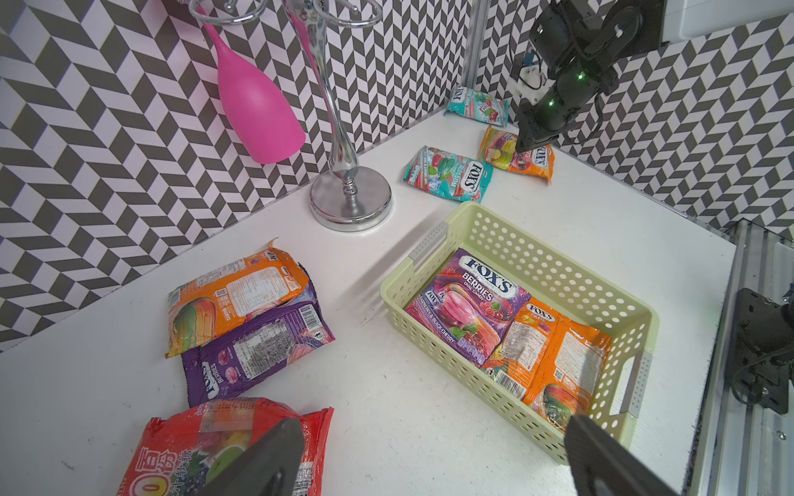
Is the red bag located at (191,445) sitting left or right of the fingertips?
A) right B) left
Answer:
B
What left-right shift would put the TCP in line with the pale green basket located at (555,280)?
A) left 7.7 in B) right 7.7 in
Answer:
B
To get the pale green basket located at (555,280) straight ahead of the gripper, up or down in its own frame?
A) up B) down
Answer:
B
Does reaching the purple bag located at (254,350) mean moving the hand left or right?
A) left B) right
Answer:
A
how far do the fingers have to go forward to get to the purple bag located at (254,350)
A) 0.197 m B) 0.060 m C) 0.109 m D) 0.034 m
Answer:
A
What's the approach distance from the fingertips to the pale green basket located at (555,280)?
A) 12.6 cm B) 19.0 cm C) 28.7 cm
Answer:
C
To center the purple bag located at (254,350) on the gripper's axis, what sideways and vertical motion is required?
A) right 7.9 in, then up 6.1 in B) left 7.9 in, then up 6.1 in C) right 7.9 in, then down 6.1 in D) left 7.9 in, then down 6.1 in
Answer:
D
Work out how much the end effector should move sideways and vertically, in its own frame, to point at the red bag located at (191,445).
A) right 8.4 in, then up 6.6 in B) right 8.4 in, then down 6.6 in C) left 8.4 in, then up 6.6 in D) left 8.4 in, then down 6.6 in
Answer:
D
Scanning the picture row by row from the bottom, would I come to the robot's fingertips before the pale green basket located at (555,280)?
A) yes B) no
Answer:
A
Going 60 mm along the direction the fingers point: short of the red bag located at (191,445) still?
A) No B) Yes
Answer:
B
